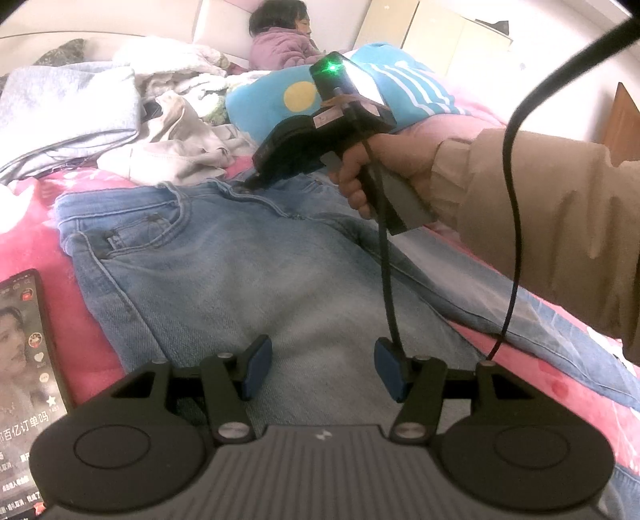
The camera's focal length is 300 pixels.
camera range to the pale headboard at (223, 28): 69.2 centimetres
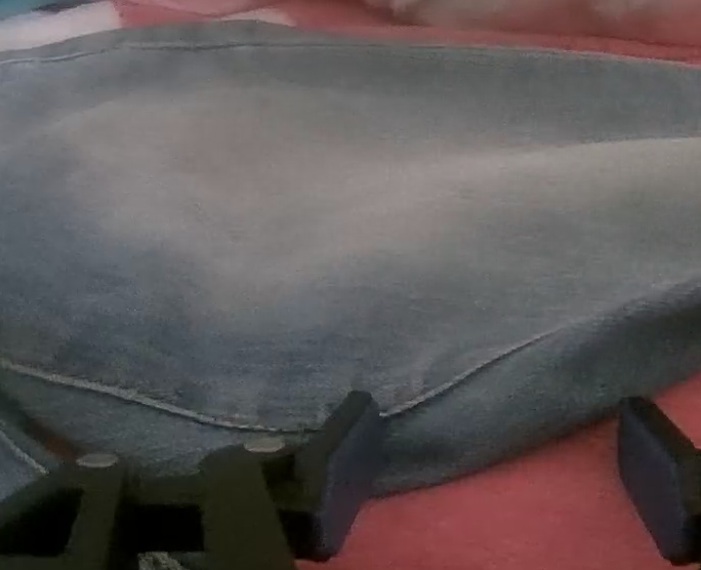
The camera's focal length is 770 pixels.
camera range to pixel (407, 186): 21.0 centimetres
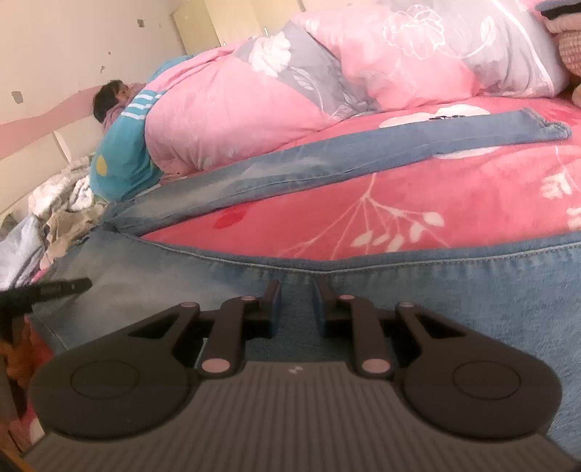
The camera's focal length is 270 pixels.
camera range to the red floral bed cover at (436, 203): 18.4 centimetres
